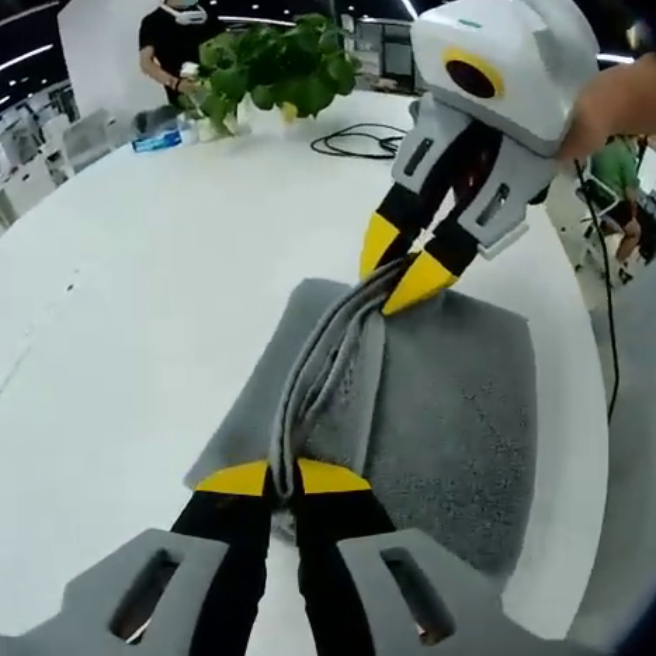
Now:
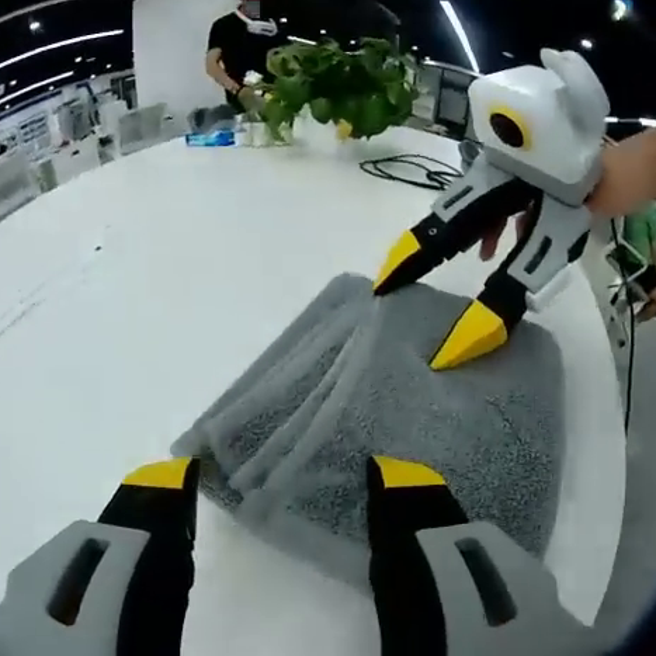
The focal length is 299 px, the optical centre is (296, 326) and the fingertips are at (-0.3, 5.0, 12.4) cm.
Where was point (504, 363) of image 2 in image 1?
[478, 352]
